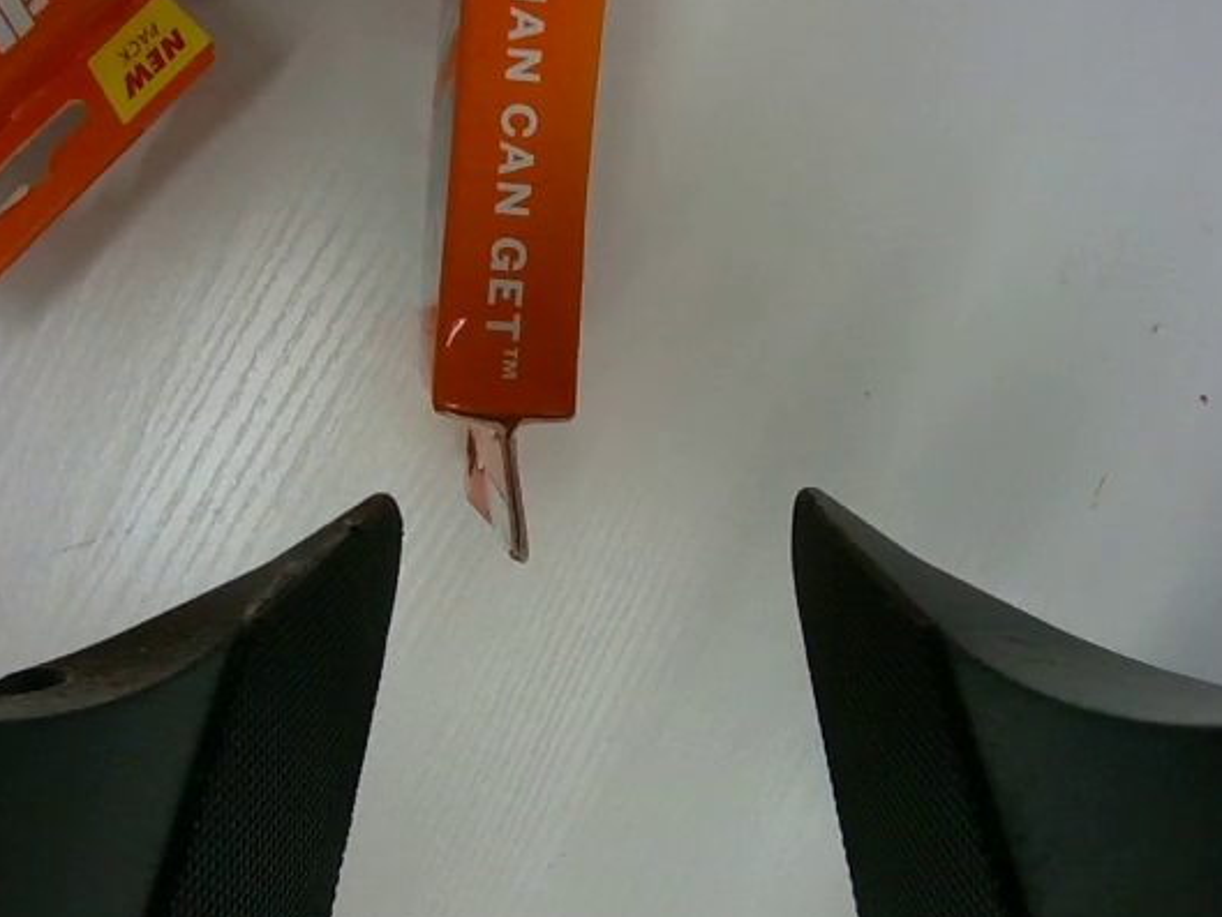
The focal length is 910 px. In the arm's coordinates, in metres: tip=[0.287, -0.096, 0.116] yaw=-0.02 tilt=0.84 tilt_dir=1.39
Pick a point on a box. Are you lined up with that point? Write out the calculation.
Box: pixel (12, 47)
Spot straight below the gripper: (525, 445)
Offset right in the picture: about -0.113 m
Offset up in the picture: about 0.092 m
Picture right, in the arm's axes = (cos(yaw), sin(yaw)) = (cos(-0.02), sin(-0.02)) = (1.000, -0.020)
Picture up, in the arm's axes = (-sin(yaw), cos(yaw)) = (0.020, 1.000)
Move = offset right * picture right + offset up * picture up = -0.113 * (1.000, -0.020) + 0.092 * (0.020, 1.000) = (-0.111, 0.094) m
Target = tip + move = (0.287, -0.096) + (-0.111, 0.094) = (0.176, -0.002) m
Distance to move = sqrt((-0.111)^2 + 0.094^2) = 0.145 m
Lined up (within 0.02 m)? 0.145 >= 0.02, so no
